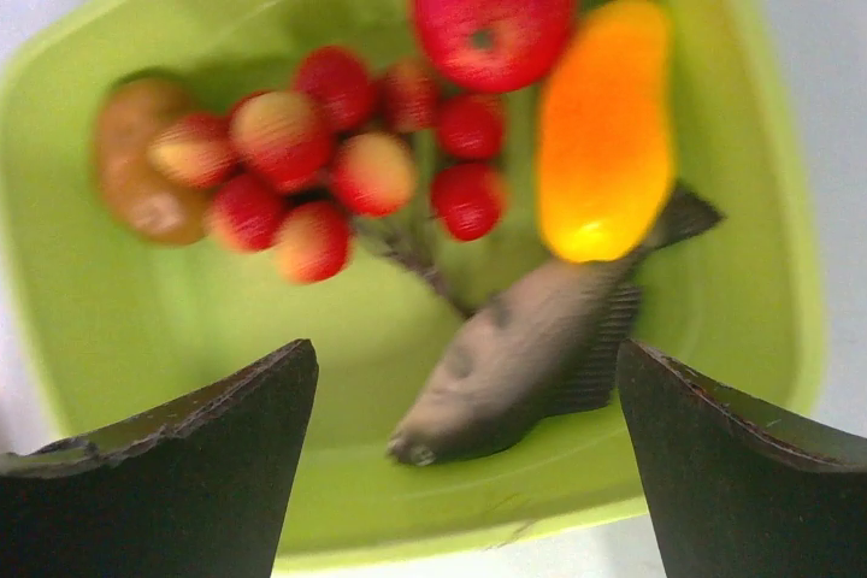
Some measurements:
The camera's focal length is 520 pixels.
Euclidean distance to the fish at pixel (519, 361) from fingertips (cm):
10.5
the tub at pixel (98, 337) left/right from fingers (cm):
20.7 to the left
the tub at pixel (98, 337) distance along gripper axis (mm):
80
